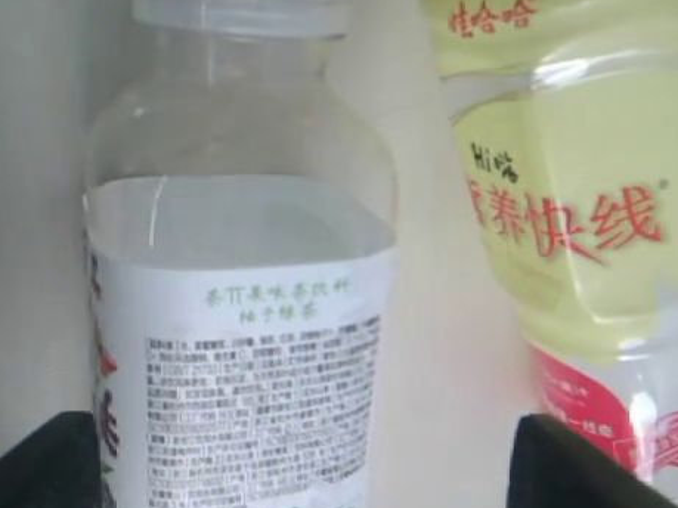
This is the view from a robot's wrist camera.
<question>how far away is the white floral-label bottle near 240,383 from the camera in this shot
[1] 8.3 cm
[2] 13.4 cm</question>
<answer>[2]</answer>
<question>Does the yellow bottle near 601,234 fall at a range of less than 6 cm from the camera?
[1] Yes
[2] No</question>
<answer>[2]</answer>
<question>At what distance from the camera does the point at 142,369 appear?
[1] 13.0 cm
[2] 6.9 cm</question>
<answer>[1]</answer>
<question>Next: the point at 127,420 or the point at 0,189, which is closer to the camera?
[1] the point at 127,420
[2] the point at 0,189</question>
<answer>[1]</answer>
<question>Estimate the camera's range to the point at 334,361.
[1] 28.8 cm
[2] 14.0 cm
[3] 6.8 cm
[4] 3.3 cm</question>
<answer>[2]</answer>
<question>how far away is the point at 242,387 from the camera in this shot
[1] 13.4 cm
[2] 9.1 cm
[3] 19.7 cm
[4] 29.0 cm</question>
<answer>[1]</answer>
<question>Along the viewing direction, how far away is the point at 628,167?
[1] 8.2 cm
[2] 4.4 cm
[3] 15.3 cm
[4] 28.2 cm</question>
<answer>[3]</answer>
